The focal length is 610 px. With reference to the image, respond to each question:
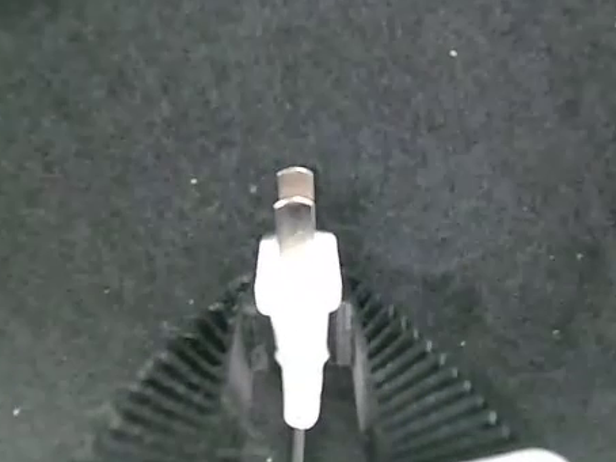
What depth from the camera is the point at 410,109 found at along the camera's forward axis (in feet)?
0.342

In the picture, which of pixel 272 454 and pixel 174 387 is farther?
pixel 272 454

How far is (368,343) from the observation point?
0.107 metres

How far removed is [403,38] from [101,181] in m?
0.058

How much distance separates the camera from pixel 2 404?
0.130 metres

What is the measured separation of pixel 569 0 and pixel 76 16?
0.258 feet

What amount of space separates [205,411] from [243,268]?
3.1 centimetres

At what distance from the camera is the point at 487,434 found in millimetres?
88

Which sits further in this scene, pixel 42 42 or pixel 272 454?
pixel 272 454

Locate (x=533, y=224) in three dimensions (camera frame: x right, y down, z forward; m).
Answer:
(0.042, -0.001, 0.114)

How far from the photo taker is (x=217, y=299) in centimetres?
11.9

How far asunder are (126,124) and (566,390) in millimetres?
103

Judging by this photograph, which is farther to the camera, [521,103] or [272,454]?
[272,454]

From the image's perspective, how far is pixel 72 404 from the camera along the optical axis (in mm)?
130

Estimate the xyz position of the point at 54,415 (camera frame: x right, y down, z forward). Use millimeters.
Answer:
(-52, 38, 131)

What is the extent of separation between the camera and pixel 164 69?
4.01 inches

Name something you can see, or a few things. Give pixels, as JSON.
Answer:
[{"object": "white plug", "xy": [296, 273]}]

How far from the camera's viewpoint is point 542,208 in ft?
0.369
